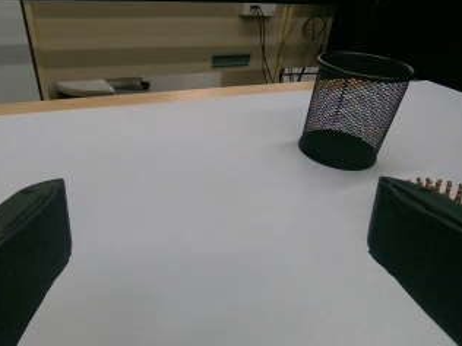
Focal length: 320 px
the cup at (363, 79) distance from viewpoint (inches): 10.9
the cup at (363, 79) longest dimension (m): 0.127
